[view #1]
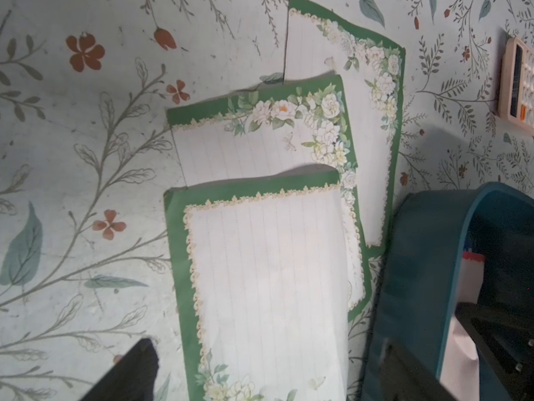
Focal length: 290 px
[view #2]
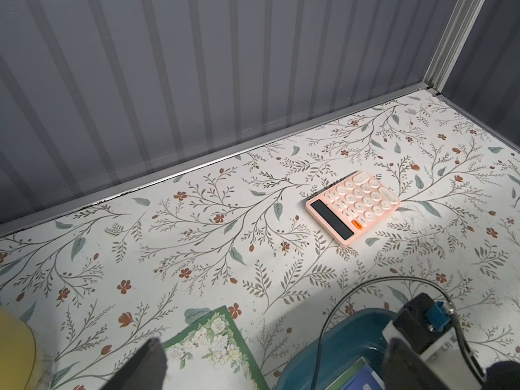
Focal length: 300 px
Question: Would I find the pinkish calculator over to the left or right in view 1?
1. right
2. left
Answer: 1. right

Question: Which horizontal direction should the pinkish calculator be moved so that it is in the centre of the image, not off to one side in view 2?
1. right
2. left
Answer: 2. left

